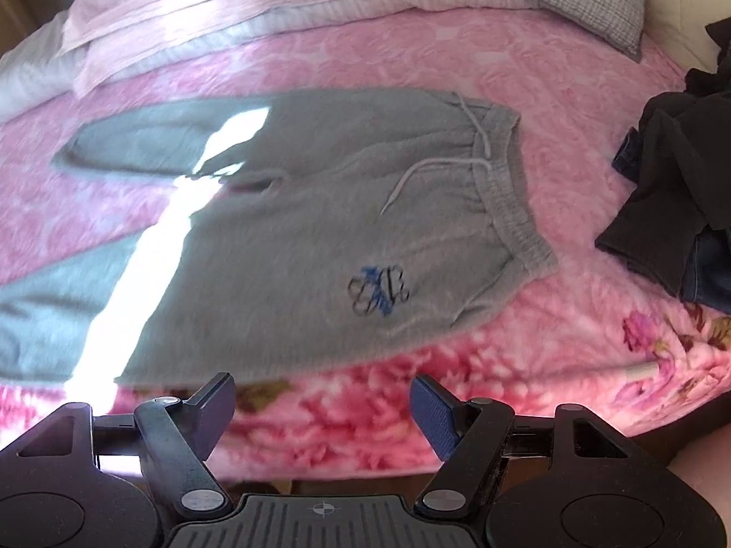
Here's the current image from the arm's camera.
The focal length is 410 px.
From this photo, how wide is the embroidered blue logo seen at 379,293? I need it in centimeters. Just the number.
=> 5.8
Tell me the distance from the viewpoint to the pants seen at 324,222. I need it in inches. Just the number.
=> 19.3
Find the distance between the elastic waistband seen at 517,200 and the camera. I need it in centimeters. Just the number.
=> 47.1
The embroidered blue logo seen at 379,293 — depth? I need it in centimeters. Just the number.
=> 43.4
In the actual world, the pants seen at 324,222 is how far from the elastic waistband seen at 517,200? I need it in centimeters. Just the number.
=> 24.5
